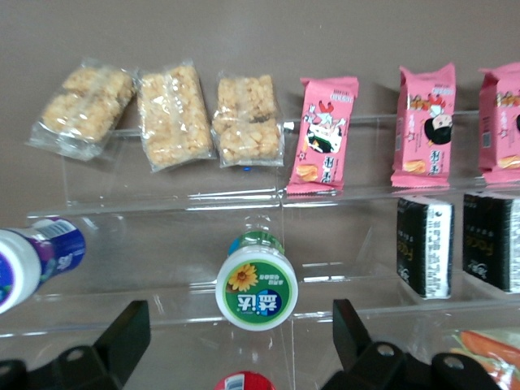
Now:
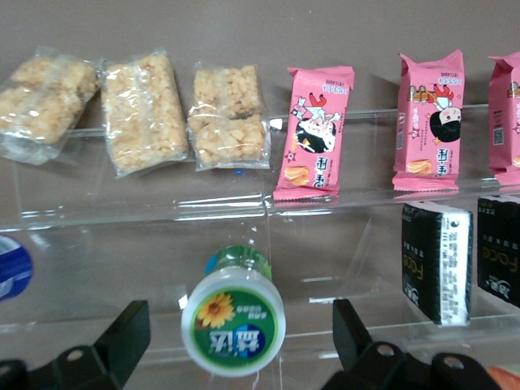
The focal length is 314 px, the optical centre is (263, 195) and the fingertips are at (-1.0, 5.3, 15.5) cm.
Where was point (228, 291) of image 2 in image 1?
[253, 262]
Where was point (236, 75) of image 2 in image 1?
[254, 84]
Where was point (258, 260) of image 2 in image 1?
[274, 243]
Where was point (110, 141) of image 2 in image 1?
[145, 141]
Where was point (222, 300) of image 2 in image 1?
[248, 269]
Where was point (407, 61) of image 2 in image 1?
[405, 73]
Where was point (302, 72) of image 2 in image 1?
[313, 83]
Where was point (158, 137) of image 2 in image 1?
[187, 138]
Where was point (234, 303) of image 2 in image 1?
[257, 272]
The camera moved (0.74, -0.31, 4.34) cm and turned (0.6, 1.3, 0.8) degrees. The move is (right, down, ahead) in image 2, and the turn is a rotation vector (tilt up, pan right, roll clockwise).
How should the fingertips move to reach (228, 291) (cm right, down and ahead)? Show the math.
In image 1: (253, 262)
Lens distortion: small
Without the rotation = (253, 262) rotated by (-0.6, -1.3, -0.8) degrees = (247, 266)
Parallax in y = 266 - 291 = -25 px
Pixels from centre = 266 - 195 = 71 px
Depth = (focal length * move down - pixels from centre * move ahead) / parallax = (314 * (-0.31) - 71 * 4.34) / (-25) = (-97.34 - 308.14) / (-25) = -405.48 / (-25) = 16.2 cm
Right of the camera = (x - centre x) * depth / focal length = (228 - 263) * 16.2 / 314 = -1.8 cm
Down from the camera = (y - centre y) * depth / focal length = (291 - 195) * 16.2 / 314 = 5.0 cm
From the fingertips = (right, down, depth) - fingertips = (-1.8, 5.0, 16.2) - (-1.0, 5.3, 15.5) = (-0.8, -0.3, 0.7) cm
Between the fingers? maybe
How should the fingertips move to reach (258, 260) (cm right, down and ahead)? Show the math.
In image 1: (274, 243)
Lens distortion: small
Without the rotation = (274, 243) rotated by (-0.6, -1.3, -0.8) degrees = (268, 246)
Parallax in y = 246 - 260 = -14 px
Pixels from centre = 246 - 195 = 51 px
Depth = (focal length * move down - pixels from centre * move ahead) / parallax = (314 * (-0.31) - 51 * 4.34) / (-14) = (-97.34 - 221.34) / (-14) = -318.68 / (-14) = 22.8 cm
Right of the camera = (x - centre x) * depth / focal length = (258 - 263) * 22.8 / 314 = -0.4 cm
Down from the camera = (y - centre y) * depth / focal length = (260 - 195) * 22.8 / 314 = 4.7 cm
From the fingertips = (right, down, depth) - fingertips = (-0.4, 4.7, 22.8) - (-1.0, 5.3, 15.5) = (0.6, -0.6, 7.3) cm
Between the fingers? no
